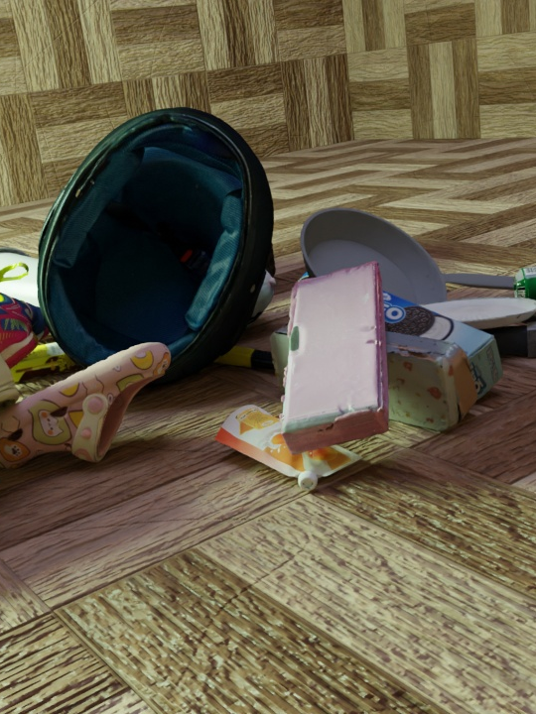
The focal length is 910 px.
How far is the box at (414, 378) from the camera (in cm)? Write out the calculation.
Edges: (271, 353), (477, 393)
Physical size ≈ 20.2 cm
Size in the image = √((477 - 271)² + (393 - 353)²) = 210 px
Depth = focal length × physical size / size in the image = 910 × 20.2 / 210 = 87.5 cm
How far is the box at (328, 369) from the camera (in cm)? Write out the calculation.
Edges: (334, 272), (334, 445)
Physical size ≈ 15.6 cm
Size in the image = 445 - 272 = 173 px
Depth = focal length × physical size / size in the image = 910 × 15.6 / 173 = 82.1 cm
